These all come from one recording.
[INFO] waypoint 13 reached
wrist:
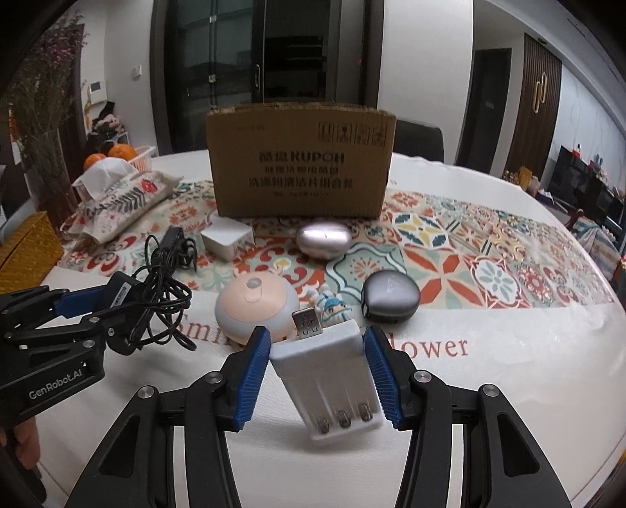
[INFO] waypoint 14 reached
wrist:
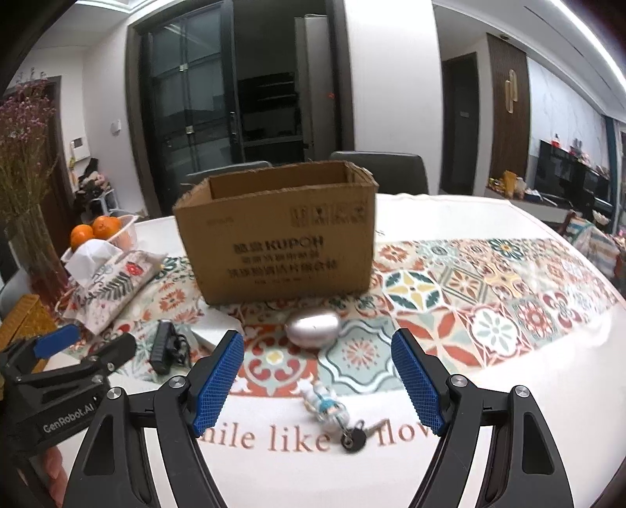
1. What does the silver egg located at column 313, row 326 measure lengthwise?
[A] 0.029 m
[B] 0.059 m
[B]
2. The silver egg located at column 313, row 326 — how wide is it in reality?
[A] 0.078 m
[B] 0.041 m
[B]
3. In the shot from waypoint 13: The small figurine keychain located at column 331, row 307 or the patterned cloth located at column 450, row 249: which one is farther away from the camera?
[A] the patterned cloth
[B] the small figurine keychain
[A]
